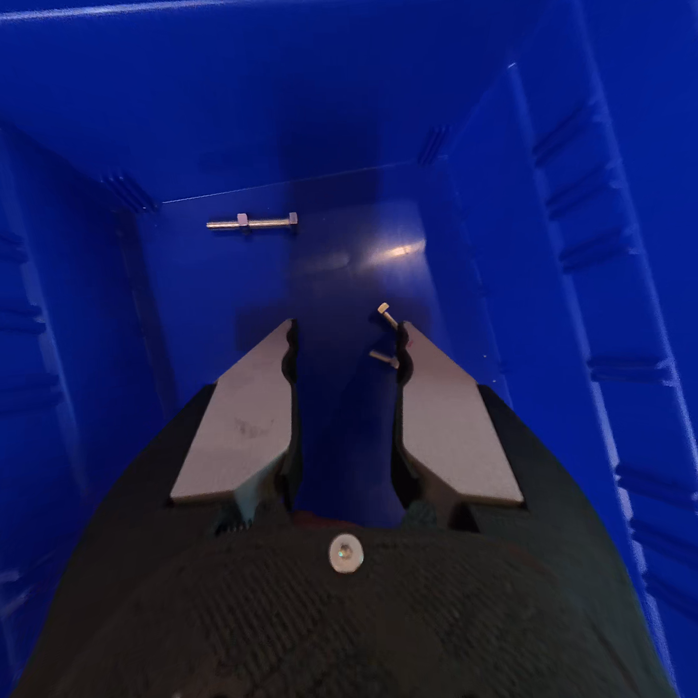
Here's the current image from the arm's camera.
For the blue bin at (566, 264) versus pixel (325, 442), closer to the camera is the blue bin at (566, 264).
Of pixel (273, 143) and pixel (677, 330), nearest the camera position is pixel (677, 330).
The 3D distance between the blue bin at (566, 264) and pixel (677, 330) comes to 43 millimetres.
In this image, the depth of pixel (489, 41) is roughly 113 millimetres.
